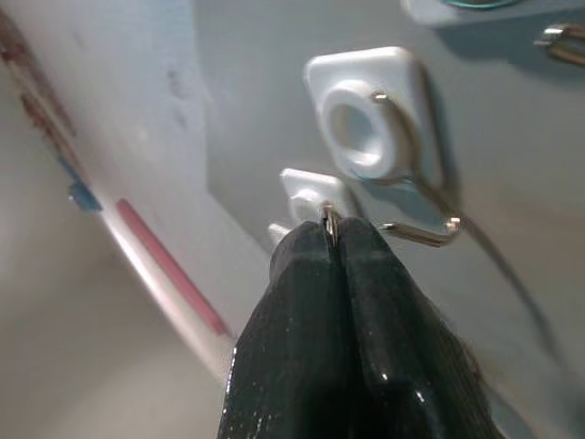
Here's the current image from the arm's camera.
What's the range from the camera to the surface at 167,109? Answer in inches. 11.4
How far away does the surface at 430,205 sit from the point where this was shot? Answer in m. 0.120
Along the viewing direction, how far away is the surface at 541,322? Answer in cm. 11.4
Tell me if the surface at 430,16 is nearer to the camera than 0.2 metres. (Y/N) Y
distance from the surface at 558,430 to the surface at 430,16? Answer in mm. 131
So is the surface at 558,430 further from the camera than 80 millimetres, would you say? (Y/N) Y
